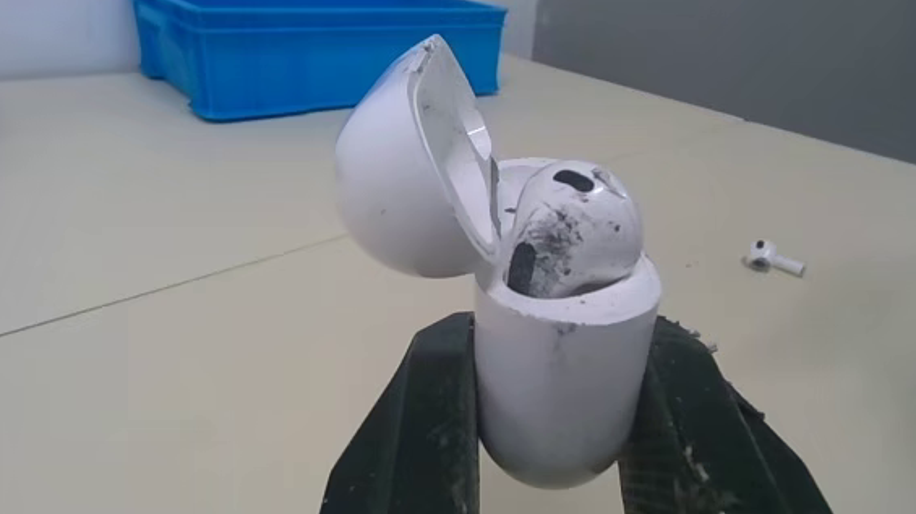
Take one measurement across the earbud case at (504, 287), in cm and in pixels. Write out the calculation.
True size ≈ 4.6 cm
Opposite edges: (347, 120), (631, 422)
Size in the image = √((631 − 347)² + (422 − 120)²) = 415 px
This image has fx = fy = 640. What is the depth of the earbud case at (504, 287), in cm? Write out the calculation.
Distance = focal length × true size ÷ size in the image = 640 × 4.6 ÷ 415 = 7.1 cm
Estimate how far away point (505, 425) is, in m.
0.07
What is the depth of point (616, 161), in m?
0.48
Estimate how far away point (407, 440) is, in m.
0.06
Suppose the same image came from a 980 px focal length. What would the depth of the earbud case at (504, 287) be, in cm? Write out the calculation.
Distance = focal length × true size ÷ size in the image = 980 × 4.6 ÷ 415 = 10.9 cm
